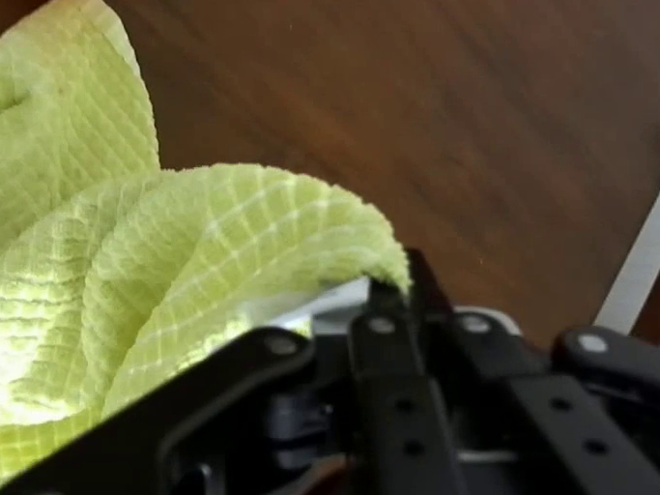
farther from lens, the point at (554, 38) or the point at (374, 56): The point at (554, 38).
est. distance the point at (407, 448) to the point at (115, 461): 38 millimetres.
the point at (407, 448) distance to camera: 91 millimetres.
